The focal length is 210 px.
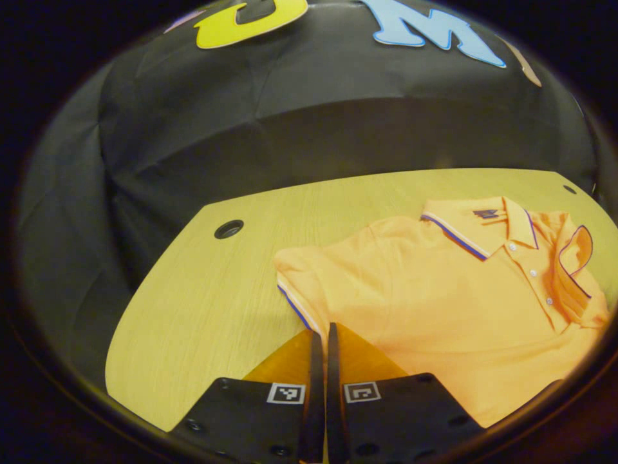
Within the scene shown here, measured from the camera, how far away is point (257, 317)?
176mm

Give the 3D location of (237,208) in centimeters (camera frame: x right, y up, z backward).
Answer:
(-15.2, 5.7, -41.9)

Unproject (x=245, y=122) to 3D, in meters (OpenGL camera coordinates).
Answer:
(-0.146, 0.278, -0.385)

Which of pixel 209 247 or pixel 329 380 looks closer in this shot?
pixel 329 380

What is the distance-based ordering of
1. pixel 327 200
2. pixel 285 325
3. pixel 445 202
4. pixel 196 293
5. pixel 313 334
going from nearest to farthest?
pixel 313 334 → pixel 285 325 → pixel 196 293 → pixel 445 202 → pixel 327 200

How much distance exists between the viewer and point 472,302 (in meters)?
0.132

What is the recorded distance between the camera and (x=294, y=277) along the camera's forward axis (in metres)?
0.193

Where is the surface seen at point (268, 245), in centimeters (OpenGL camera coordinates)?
(-5.5, -2.1, -27.4)

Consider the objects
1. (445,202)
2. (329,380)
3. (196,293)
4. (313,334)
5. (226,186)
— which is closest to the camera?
(329,380)

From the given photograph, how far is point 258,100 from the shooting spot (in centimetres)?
35.2

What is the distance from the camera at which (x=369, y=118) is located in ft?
1.166

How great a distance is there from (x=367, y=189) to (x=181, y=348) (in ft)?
1.315

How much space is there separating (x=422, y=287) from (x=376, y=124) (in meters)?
0.374

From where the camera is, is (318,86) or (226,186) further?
(226,186)

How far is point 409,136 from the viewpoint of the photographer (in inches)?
14.37

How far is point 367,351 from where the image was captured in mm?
98

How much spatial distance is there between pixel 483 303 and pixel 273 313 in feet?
0.651

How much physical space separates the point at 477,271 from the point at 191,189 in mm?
644

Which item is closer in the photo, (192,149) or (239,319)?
(239,319)

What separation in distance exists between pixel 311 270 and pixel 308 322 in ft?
0.229

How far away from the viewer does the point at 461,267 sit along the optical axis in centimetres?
16.8

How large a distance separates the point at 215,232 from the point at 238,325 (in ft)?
0.720

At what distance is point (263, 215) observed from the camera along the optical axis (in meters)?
0.360
